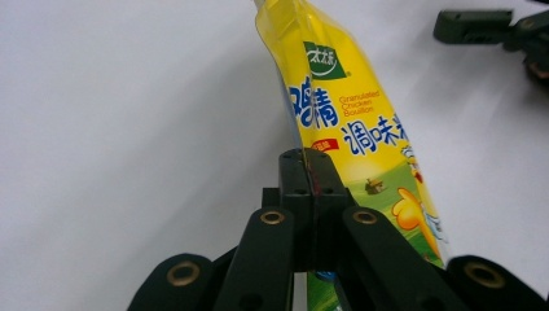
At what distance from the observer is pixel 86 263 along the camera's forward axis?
0.156 m

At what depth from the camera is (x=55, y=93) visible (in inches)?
7.23

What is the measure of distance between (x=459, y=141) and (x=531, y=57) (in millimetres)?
67

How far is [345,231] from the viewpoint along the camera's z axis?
0.072 meters

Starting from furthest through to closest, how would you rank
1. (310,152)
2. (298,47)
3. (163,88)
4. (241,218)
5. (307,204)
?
(163,88), (241,218), (298,47), (310,152), (307,204)

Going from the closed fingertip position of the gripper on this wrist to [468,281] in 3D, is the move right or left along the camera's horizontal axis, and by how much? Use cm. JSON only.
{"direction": "right", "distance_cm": 2.9}

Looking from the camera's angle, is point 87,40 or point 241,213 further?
point 87,40

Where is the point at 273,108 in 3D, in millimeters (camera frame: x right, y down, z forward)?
(-1, -34, 202)

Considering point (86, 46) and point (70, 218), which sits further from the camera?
point (86, 46)

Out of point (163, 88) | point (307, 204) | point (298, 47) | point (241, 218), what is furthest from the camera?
point (163, 88)

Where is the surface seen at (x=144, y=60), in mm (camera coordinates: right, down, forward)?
(-93, -68, 200)

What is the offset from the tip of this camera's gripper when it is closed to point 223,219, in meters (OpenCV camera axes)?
(-0.041, 0.032, 0.060)

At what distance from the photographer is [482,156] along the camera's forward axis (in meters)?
0.213

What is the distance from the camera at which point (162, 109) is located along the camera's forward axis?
0.190m

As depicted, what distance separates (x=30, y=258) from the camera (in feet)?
0.502

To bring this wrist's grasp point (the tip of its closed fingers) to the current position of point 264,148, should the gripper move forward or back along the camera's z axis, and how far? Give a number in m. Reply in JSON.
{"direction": "forward", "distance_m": 0.078}

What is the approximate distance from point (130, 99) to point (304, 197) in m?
0.159

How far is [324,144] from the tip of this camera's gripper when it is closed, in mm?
35

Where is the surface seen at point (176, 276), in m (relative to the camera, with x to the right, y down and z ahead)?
(-0.020, 0.025, 0.057)

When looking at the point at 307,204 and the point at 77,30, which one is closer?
the point at 307,204

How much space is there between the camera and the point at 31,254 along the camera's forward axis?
0.504 ft

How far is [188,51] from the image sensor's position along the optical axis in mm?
207

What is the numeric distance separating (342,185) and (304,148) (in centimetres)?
4.2

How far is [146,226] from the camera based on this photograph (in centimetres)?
16.6

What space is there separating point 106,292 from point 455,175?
238 mm

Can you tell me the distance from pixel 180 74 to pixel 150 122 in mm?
41

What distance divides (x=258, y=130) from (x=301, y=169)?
3.94 inches
